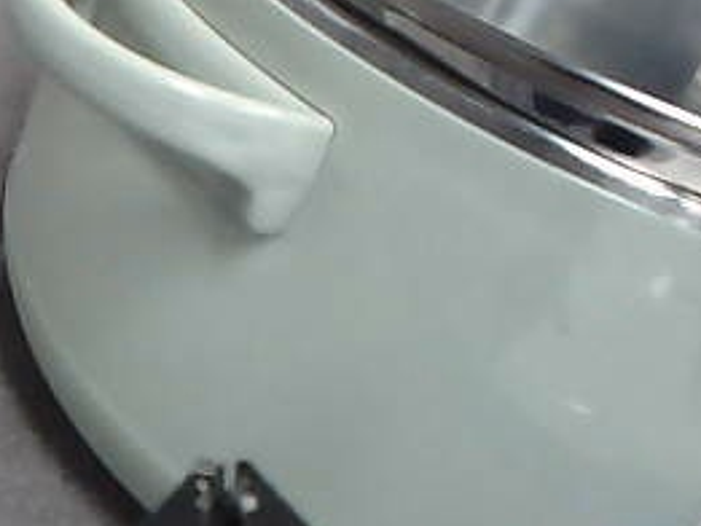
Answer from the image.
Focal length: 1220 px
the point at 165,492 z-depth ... 0.252 meters
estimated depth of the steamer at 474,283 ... 0.204 meters
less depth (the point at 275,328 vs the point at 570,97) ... the point at 570,97
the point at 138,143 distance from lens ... 0.232 meters
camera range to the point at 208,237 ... 0.225 meters
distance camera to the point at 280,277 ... 0.218 meters
